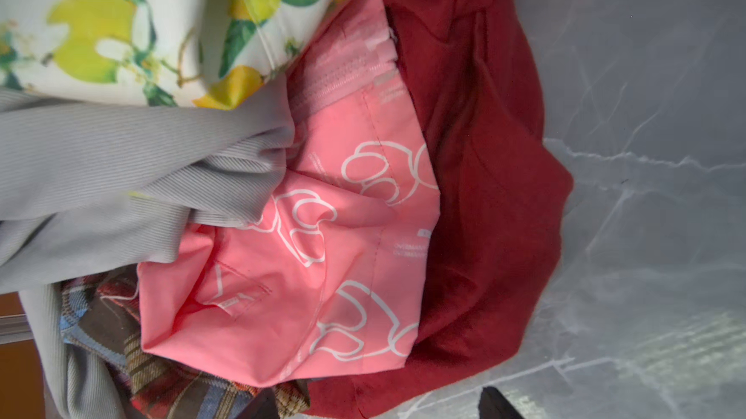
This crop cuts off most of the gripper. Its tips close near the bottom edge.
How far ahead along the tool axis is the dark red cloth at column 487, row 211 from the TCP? roughly 4.8cm
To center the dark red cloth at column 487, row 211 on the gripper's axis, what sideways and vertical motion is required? 4.7cm to the right / 4.4cm up
